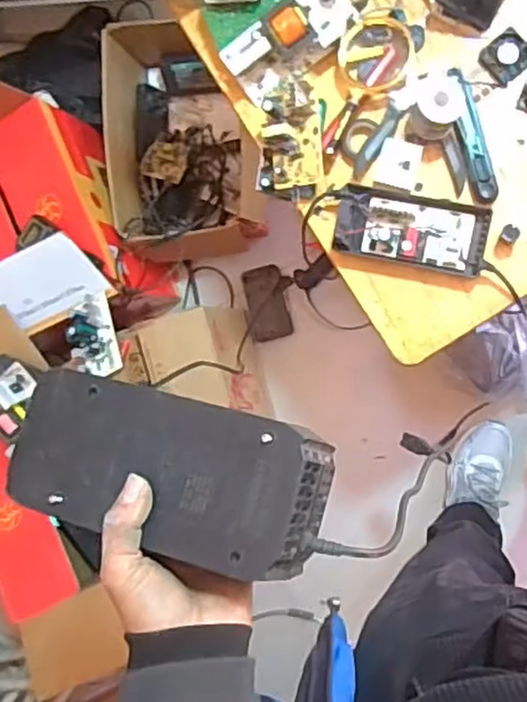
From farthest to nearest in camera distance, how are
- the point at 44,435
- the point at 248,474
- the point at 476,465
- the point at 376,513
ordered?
the point at 376,513 → the point at 476,465 → the point at 44,435 → the point at 248,474

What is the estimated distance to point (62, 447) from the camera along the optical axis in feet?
1.621

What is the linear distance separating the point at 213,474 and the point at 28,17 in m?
1.321

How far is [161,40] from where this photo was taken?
141.2 cm

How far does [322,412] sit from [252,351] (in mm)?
191

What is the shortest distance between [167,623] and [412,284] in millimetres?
521

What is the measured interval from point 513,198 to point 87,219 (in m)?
0.770

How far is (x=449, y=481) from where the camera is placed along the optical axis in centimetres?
129.4

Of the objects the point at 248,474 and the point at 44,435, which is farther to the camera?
the point at 44,435

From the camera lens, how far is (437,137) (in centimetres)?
78.7

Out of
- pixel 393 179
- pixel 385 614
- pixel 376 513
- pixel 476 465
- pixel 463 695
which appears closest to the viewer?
pixel 463 695

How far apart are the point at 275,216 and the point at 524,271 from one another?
69.9 centimetres

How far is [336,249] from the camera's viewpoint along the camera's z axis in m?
0.830

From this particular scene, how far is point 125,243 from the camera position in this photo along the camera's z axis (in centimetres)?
128.7

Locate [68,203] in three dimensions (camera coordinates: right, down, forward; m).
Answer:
(-0.335, -0.259, 1.256)

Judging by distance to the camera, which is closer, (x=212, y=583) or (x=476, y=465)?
(x=212, y=583)

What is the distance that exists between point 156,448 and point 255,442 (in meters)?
0.074

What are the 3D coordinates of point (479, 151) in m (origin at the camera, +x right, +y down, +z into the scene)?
(0.256, -0.234, 0.783)

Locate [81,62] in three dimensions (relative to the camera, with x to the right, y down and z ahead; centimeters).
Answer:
(-37.8, -61.1, 151.7)

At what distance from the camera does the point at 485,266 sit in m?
0.773

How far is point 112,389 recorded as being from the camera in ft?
1.608

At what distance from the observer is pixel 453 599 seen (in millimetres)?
550

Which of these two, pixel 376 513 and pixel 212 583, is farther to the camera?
pixel 376 513
